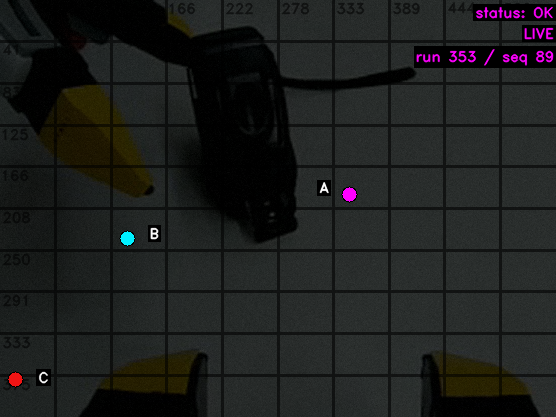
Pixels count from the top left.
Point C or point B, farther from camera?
point B
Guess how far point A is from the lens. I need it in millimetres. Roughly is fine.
247
